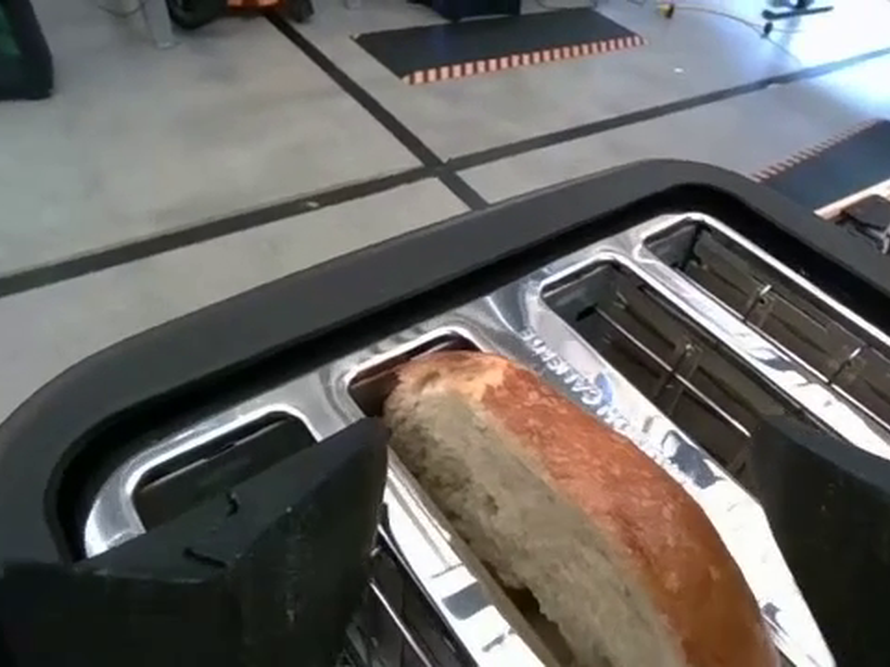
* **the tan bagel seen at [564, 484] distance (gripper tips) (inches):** 0.5
